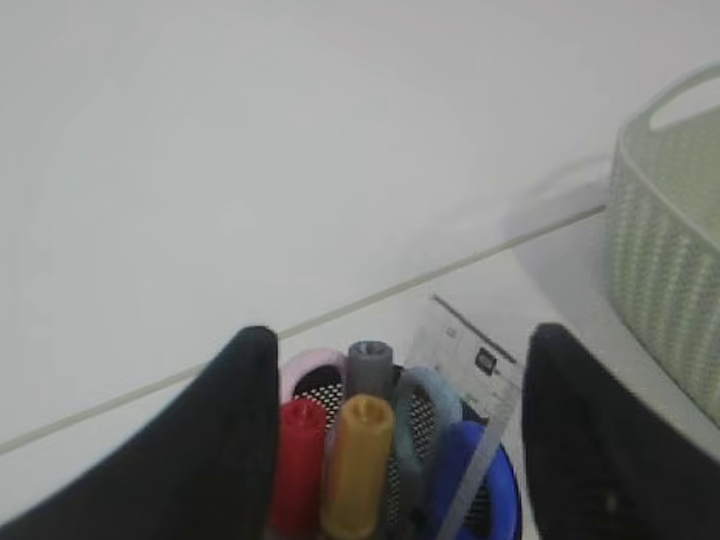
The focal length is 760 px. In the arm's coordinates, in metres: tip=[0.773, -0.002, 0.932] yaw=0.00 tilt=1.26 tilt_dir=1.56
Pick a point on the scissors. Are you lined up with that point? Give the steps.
Scissors: at (475, 497)
Going straight down, the gripper lands: below the image
Offset right in the image ≈ 0.021 m
Offset up in the image ≈ 0.019 m
Image right, in the arm's axes = (cos(yaw), sin(yaw)) = (cos(0.00), sin(0.00)) = (1.000, 0.000)
Image up, in the arm's axes = (-sin(yaw), cos(yaw)) = (0.000, 1.000)
Move = offset right × image right + offset up × image up = 0.021 × (1.000, 0.000) + 0.019 × (0.000, 1.000) = (0.021, 0.019) m
Goal = tip + move = (0.773, -0.002) + (0.021, 0.019) = (0.794, 0.017) m
Distance to move = √(0.021² + 0.019²) = 0.028 m
Lined up (within 0.02 m)? 0.028 ≥ 0.02, so no
